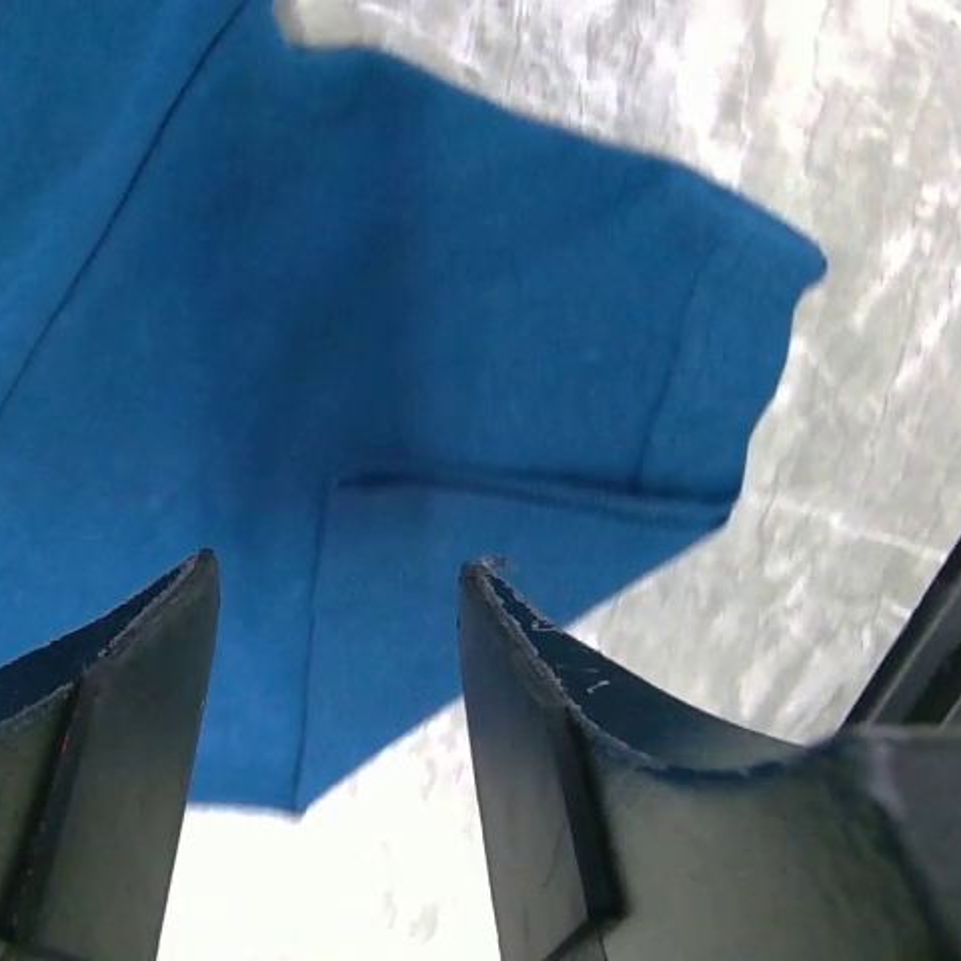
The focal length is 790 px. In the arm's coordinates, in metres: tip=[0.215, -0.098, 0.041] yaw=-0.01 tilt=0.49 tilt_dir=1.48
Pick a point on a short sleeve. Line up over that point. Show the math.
Short sleeve: pixel (711, 341)
Where the gripper would land: (336, 505)
Offset right in the image: about 0.081 m
Offset up in the image: about 0.038 m
Image right, in the arm's axes = (cos(yaw), sin(yaw)) = (cos(-0.01), sin(-0.01)) = (1.000, -0.010)
Image up, in the arm's axes = (-sin(yaw), cos(yaw)) = (0.010, 1.000)
Move = offset right * image right + offset up * image up = 0.081 * (1.000, -0.010) + 0.038 * (0.010, 1.000) = (0.081, 0.037) m
Target = tip + move = (0.215, -0.098) + (0.081, 0.037) = (0.296, -0.061) m
Distance to move = sqrt(0.081^2 + 0.037^2) = 0.089 m
Lined up before the move (within 0.02 m)? 0.089 >= 0.02, so no
